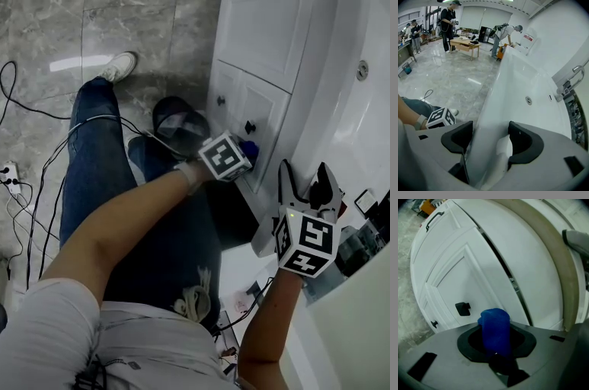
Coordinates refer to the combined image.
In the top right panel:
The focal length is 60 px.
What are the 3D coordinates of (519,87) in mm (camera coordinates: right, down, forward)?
(183, -59, 386)

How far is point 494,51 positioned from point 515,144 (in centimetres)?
235.2

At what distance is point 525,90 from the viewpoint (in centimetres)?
39.9

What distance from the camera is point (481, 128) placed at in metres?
0.074

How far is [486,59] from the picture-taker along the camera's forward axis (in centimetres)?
162.1

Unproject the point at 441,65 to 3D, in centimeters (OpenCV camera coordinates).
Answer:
(-127.6, -75.0, 98.2)

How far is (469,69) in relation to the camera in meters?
1.186

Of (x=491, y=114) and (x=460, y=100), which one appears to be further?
(x=460, y=100)

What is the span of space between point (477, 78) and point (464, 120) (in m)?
0.825

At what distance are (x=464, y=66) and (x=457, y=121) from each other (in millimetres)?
1236

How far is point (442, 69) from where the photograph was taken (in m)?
0.945

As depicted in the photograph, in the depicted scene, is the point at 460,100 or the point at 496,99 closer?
the point at 496,99

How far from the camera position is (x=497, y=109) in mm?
95

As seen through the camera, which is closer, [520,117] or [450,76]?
[520,117]

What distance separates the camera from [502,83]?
11.9 cm

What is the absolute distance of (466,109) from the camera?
0.778 m

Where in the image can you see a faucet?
(570, 80)

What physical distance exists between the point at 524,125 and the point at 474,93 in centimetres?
94.8
